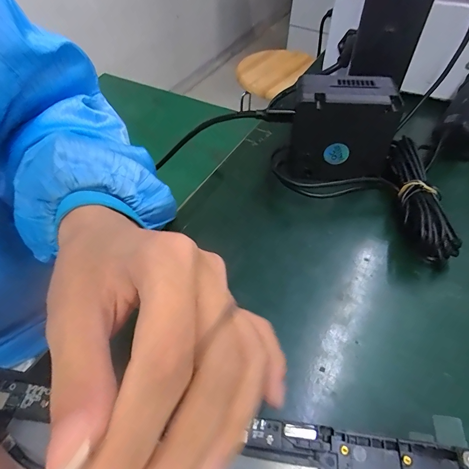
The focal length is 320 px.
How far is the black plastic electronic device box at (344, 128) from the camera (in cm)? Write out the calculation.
Opposite edges: (292, 124), (399, 124)
Actual size: about 8.9 cm
Size in pixels = 399 - 292 = 107 px
Depth = focal length * actual size / size in pixels = 320 * 8.9 / 107 = 26.6 cm
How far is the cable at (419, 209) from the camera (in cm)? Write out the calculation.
Opposite edges: (390, 144), (444, 265)
Actual size: about 9.7 cm
Size in pixels = sqrt((444 - 390)^2 + (265 - 144)^2) = 133 px
Depth = focal length * actual size / size in pixels = 320 * 9.7 / 133 = 23.3 cm
